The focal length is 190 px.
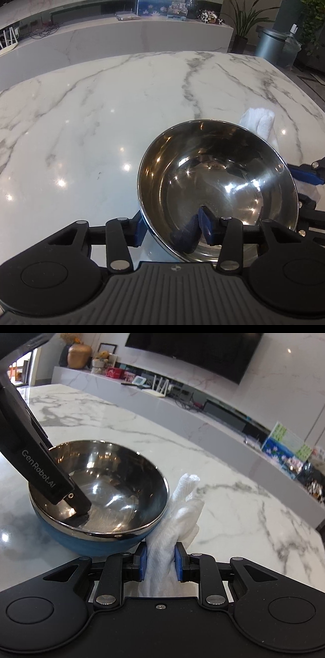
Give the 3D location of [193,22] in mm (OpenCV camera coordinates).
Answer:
(215, -1056, 1108)

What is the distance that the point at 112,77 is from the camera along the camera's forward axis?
327mm

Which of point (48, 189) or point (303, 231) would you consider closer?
point (303, 231)

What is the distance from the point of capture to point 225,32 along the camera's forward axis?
3.997 feet

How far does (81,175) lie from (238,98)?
0.990 ft

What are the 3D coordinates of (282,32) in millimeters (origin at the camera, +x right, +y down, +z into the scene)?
(1333, -1513, 1405)

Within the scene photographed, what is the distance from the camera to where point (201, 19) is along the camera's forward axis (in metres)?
1.18

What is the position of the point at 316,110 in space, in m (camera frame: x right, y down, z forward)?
(0.414, -0.146, 0.363)

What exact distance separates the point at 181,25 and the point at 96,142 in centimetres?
133.7

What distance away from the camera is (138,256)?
15.8 cm

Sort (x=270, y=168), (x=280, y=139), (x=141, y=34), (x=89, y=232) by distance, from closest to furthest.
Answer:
(x=89, y=232) < (x=270, y=168) < (x=280, y=139) < (x=141, y=34)

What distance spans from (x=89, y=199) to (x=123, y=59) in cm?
33.7

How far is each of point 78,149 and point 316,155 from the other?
39.2 cm

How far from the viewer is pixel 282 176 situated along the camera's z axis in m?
0.14

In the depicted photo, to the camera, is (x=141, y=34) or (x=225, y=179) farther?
(x=141, y=34)

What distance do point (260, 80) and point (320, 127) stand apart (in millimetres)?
191

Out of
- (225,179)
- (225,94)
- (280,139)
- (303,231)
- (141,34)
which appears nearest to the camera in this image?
(303,231)

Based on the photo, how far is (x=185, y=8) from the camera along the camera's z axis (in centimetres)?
108.4

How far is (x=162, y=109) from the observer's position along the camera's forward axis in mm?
278

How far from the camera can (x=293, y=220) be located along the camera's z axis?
113mm

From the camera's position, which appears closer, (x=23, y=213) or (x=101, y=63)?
(x=23, y=213)

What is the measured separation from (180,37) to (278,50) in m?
0.95

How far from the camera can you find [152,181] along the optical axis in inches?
5.85
